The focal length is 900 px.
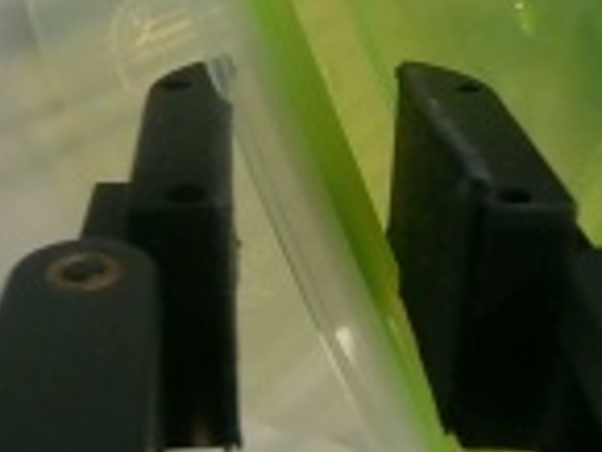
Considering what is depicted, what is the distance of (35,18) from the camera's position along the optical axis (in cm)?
14.0

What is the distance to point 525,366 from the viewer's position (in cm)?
8.6

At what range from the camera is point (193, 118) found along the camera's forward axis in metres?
0.097

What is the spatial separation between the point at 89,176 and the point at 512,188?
0.076 m

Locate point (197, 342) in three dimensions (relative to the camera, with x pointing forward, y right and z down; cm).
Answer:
(8.3, -1.0, 1.0)

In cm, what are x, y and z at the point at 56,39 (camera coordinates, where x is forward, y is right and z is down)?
(13.8, -3.8, -2.9)

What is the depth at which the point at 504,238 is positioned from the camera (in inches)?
3.21

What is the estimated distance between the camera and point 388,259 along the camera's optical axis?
0.106 metres

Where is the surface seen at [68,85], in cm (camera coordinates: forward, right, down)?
(13.9, -3.7, -2.2)

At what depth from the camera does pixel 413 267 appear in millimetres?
99

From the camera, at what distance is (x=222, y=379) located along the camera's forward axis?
0.275ft

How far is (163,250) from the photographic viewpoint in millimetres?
80

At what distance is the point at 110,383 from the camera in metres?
0.062
